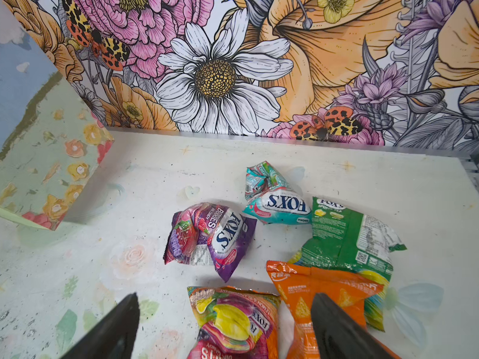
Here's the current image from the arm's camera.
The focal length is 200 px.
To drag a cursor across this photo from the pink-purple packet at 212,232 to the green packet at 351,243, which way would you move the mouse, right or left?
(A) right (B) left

A

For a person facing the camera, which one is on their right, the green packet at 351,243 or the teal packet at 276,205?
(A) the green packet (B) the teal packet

B

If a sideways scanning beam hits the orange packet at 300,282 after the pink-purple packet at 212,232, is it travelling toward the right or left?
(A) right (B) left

A

